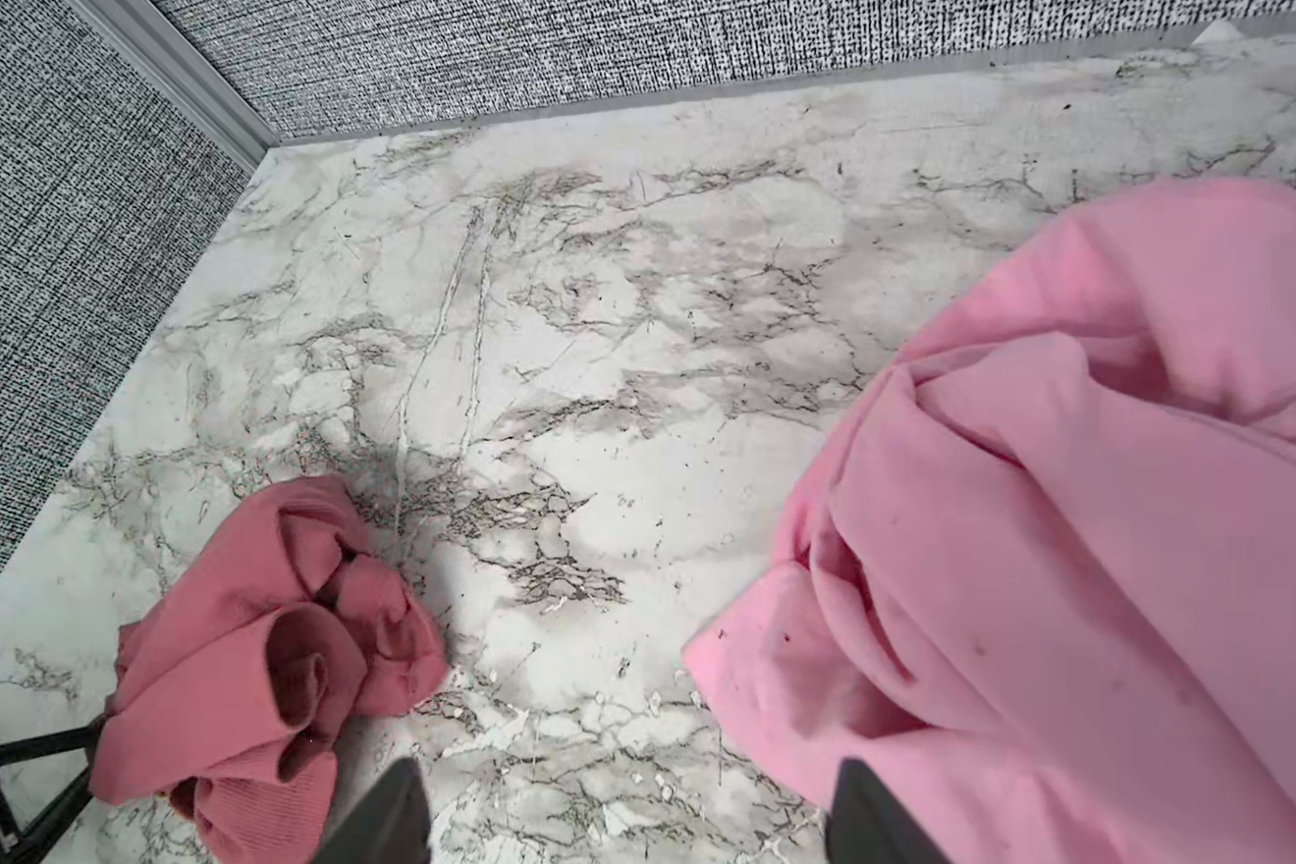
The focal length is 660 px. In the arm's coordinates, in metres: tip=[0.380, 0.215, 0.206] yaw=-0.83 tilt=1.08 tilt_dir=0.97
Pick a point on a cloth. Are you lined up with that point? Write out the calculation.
Cloth: pixel (289, 635)
Where the gripper would land if lowered vertically: (825, 842)
Offset right in the picture ≈ -0.223 m
Offset up in the picture ≈ 0.081 m
Picture right, in the arm's axes = (cos(yaw), sin(yaw)) = (cos(-0.83), sin(-0.83)) = (0.675, -0.738)
Picture up, in the arm's axes = (-sin(yaw), cos(yaw)) = (0.738, 0.675)
Move = offset right × picture right + offset up × picture up = -0.223 × (0.675, -0.738) + 0.081 × (0.738, 0.675) = (-0.091, 0.219) m
Goal = tip + move = (0.380, 0.215) + (-0.091, 0.219) = (0.289, 0.434) m
Distance to move = √((-0.091)² + 0.219²) = 0.237 m
Lined up (within 0.02 m)? 0.237 ≥ 0.02, so no
